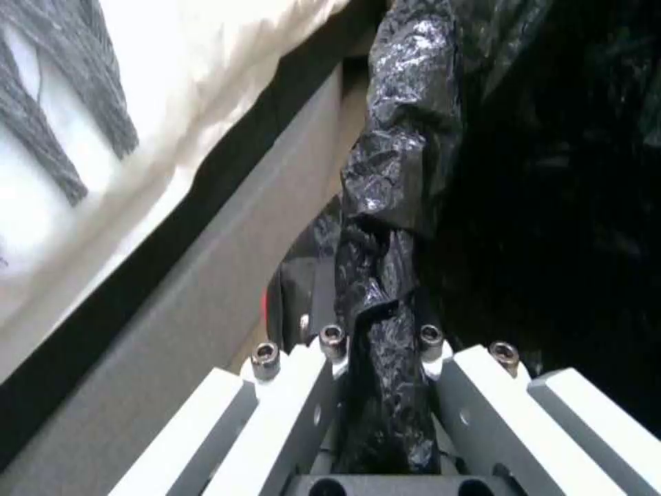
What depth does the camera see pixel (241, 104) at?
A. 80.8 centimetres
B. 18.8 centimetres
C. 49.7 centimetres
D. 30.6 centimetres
C.
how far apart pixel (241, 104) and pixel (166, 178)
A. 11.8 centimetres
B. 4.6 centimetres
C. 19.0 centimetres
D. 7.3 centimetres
C.
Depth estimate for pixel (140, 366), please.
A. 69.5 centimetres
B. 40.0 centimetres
B.
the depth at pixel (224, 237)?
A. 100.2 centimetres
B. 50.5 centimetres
B.
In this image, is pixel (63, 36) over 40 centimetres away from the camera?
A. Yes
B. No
B.
